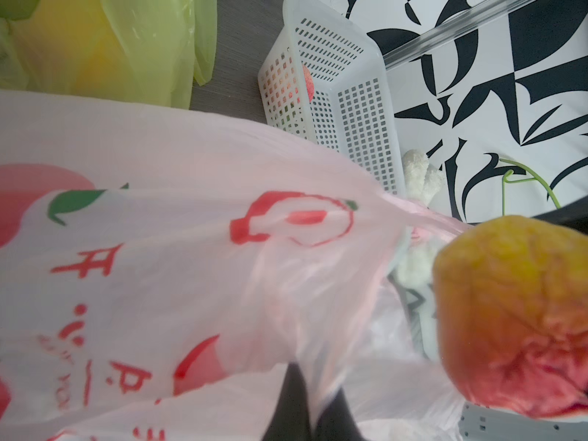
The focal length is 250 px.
Q1. Less than 40 inches from the camera: is that where the surface at <354, 57> is?
1) No
2) Yes
A1. 2

Q2. Less than 20 inches from the camera: is that where the surface at <312, 45> is?
1) Yes
2) No
A2. 1

Q3. Less than 11 inches from the camera: is that where the surface at <497, 92> is?
1) Yes
2) No
A3. 2

Q4. Less than 50 inches from the camera: is that where the surface at <543, 29> is?
1) No
2) Yes
A4. 2

Q5. Less than 49 inches from the camera: is that where the surface at <531, 52> is?
1) No
2) Yes
A5. 2

Q6. Less than 60 inches from the camera: is that where the surface at <436, 57> is?
1) Yes
2) No
A6. 1

Q7. Depth of the surface at <501, 212> from the viewer?
1) 23.3 inches
2) 6.5 inches
3) 3.4 inches
4) 12.3 inches
A7. 1

Q8. Tell me how far it is between the surface at <436, 57> and the surface at <501, 212>.
1) 33.3 inches
2) 16.9 inches
A8. 2

